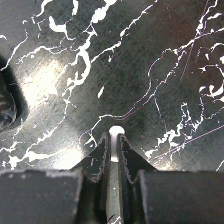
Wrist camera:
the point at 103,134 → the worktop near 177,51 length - 91 mm
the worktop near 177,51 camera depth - 156 mm
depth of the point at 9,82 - 156 mm
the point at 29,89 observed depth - 157 mm
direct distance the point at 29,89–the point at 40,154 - 56 mm
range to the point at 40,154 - 164 mm
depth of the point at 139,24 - 152 mm
